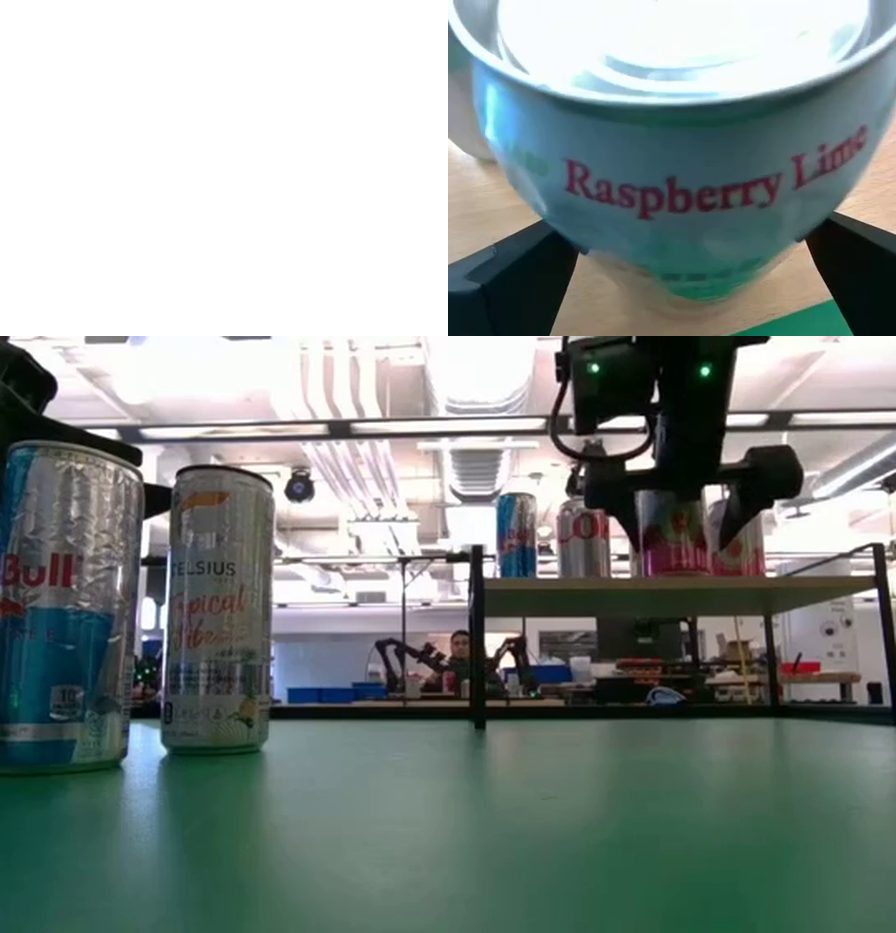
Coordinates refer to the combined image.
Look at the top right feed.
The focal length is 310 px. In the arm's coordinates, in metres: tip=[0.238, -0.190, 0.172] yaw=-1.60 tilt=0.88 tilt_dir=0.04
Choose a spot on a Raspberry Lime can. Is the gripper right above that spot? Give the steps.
Raspberry Lime can: at (682, 161)
Where the gripper would land: (702, 253)
Gap right in the image ≈ -0.004 m
Gap up in the image ≈ -0.010 m, ignoring height (the point only appears above the landing spot because of the viewpoint)
Image right, in the arm's axes = (cos(yaw), sin(yaw)) = (cos(-1.60), sin(-1.60)) = (-0.029, -1.000)
Image up, in the arm's axes = (-sin(yaw), cos(yaw)) = (1.000, -0.029)
Move = gap right * image right + gap up * image up = -0.004 * (-0.029, -1.000) + (-0.010) * (1.000, -0.029) = (-0.010, 0.004) m
Goal = tip + move = (0.238, -0.190) + (-0.010, 0.004) = (0.228, -0.186) m
Length of the move = sqrt((-0.010)^2 + 0.004^2) = 0.011 m
Lined up (within 0.02 m)? 0.011 < 0.02, so yes
